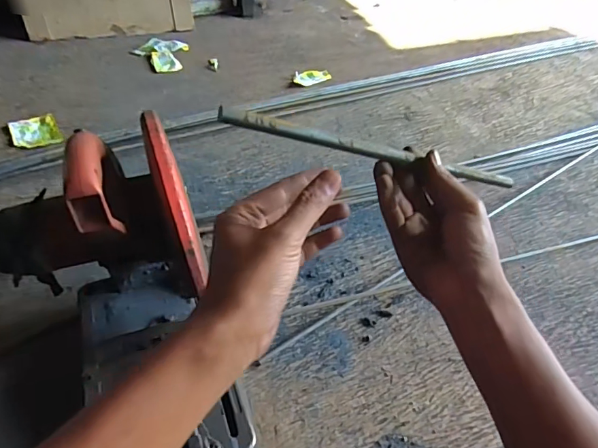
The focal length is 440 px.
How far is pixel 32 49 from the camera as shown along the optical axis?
178.6cm

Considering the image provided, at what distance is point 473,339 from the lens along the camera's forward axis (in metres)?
0.331

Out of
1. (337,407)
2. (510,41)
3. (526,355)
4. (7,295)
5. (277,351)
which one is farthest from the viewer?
(510,41)

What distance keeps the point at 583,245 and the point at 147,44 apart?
173.3cm

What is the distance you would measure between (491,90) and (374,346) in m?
1.301

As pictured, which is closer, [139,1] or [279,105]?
[279,105]

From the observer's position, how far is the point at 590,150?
139.5cm

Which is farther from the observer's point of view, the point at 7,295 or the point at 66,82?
the point at 66,82

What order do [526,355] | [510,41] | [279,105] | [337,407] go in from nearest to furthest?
[526,355] → [337,407] → [279,105] → [510,41]

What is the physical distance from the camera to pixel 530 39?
207.5cm

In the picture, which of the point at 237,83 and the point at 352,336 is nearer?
the point at 352,336

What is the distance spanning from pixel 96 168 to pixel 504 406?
0.469 metres

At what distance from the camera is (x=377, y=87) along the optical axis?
5.489ft

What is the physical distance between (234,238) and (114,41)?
6.318 feet

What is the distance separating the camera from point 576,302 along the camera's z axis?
0.993m

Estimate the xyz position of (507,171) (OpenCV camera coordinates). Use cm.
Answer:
(64.9, -16.2, 131.7)

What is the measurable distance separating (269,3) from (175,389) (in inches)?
91.66

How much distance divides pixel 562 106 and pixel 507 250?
0.857m

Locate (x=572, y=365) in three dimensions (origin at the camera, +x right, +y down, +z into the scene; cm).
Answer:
(58.7, 30.4, 89.3)

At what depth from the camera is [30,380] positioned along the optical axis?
2.986 ft

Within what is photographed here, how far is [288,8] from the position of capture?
7.318ft

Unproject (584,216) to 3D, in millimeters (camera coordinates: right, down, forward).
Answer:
(824, -21, 1202)

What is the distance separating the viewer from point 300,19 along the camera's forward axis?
7.004ft
